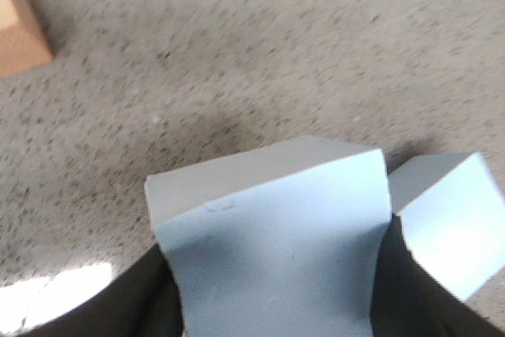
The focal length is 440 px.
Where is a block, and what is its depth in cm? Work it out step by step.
Location: (270, 231)
Opposite edges: (181, 297), (378, 246)
Size in the image = sqrt((378 - 181)^2 + (297 - 246)^2) = 203 px
Real size: about 5.3 cm
Depth = focal length * real size / size in the image = 440 * 5.3 / 203 = 11.5 cm
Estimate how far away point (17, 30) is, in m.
0.174
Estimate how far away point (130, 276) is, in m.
0.094
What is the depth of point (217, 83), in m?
0.250
